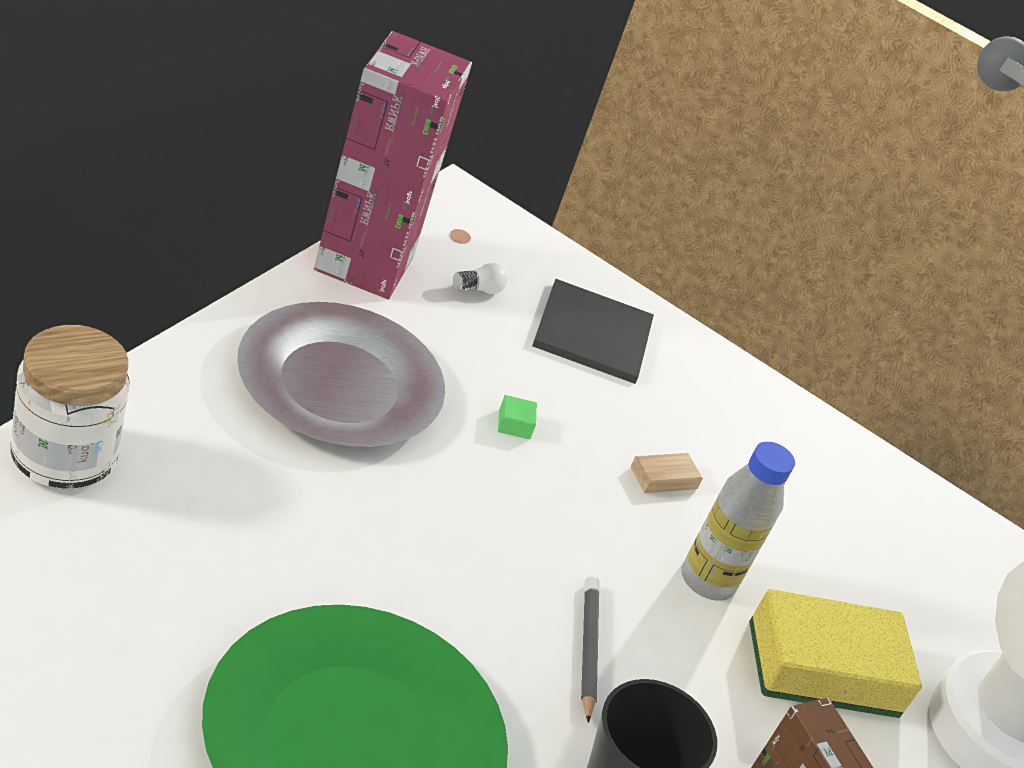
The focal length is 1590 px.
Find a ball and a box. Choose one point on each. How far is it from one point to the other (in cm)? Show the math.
Ball: at (996, 61), depth ~ 115.4 cm
Box: at (390, 163), depth ~ 124.3 cm
Difference across the image ~ 45.2 cm
Depth difference = 124.3 - 115.4 = 8.9 cm
Straight-line distance = sqrt(difference across the image**2 + depth difference**2) = sqrt(45.2**2 + 8.9**2) = 46.1 cm
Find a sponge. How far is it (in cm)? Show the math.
Position in the image: (834, 653)
Edge pixels: (752, 640), (916, 667)
Size in pixels = sqrt((916 - 752)**2 + (667 - 640)**2) = 166 px
Real size ~ 11.6 cm
Depth = focal length * real size / size in pixels = 1590 * 11.6 / 166 = 111.1 cm
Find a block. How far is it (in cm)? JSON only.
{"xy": [666, 472], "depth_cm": 123.9}
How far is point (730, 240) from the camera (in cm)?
175.5
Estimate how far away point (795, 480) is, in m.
1.298
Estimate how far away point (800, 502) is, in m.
1.279
